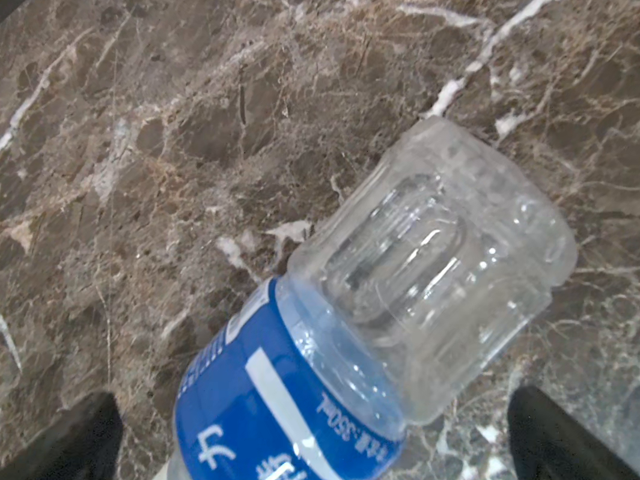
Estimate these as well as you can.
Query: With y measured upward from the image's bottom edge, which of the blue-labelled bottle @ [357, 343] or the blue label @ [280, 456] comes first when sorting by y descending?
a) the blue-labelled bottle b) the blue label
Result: a
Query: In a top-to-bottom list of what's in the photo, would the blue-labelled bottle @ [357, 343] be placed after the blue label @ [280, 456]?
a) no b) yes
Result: a
